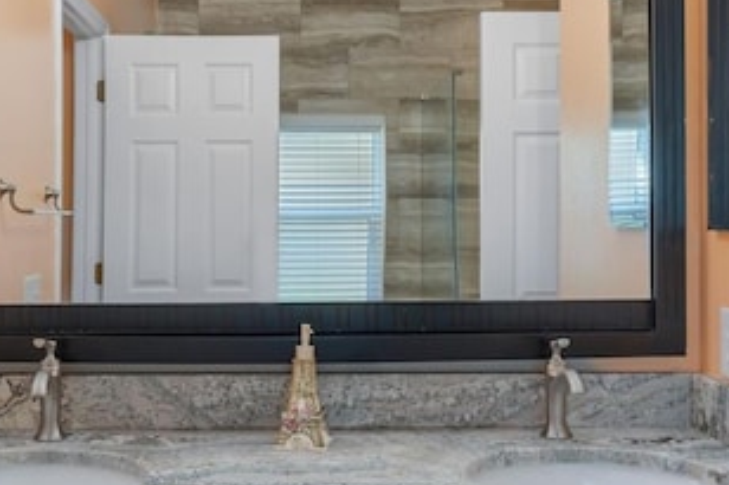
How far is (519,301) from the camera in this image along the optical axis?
1.77 meters

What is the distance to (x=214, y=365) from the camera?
1.72 metres

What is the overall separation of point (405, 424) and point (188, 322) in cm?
46

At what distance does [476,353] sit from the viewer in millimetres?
1759

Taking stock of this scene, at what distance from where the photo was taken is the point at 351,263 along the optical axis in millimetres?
1740

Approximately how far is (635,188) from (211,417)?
936mm

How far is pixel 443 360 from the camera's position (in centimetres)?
176

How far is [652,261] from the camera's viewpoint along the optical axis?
1814 mm

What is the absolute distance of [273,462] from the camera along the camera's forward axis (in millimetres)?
1514

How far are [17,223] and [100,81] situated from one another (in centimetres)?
32

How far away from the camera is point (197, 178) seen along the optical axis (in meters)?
1.71

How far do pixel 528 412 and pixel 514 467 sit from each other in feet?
0.50

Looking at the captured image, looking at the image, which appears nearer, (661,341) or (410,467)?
(410,467)

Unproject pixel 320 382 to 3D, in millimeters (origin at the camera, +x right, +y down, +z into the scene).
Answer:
(-86, 268, 1729)

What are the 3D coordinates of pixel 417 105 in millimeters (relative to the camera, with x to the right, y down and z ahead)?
(99, -263, 1728)

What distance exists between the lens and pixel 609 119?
1.79 m

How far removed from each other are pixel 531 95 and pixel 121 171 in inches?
31.6

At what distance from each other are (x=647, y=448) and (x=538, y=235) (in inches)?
17.1

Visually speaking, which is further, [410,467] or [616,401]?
[616,401]

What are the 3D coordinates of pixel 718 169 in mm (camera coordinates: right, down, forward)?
(659, -139, 1743)
